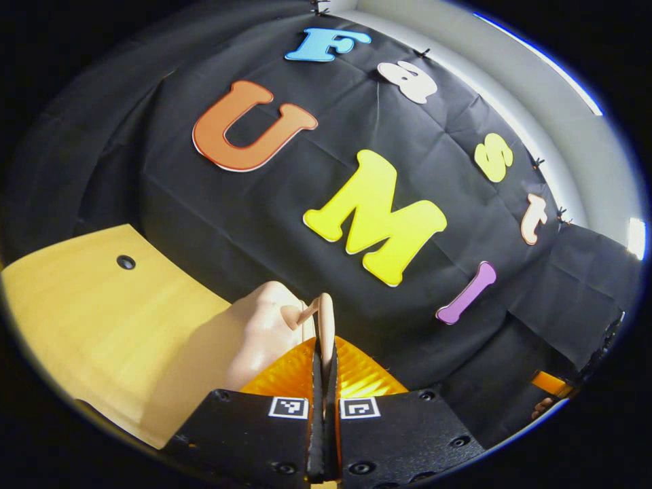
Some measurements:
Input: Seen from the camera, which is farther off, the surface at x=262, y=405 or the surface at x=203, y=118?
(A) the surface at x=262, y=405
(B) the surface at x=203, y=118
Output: (B)
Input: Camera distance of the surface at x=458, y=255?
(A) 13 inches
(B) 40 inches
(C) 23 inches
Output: (C)
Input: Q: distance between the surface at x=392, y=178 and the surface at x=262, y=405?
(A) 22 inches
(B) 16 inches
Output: (A)
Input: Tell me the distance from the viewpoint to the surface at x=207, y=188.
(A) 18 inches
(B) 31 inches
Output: (A)
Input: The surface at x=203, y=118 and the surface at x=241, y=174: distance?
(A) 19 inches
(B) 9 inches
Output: (B)
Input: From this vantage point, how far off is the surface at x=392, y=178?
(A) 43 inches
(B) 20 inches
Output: (B)
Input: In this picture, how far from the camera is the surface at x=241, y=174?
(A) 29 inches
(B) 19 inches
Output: (B)
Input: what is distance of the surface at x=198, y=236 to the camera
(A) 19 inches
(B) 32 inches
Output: (A)
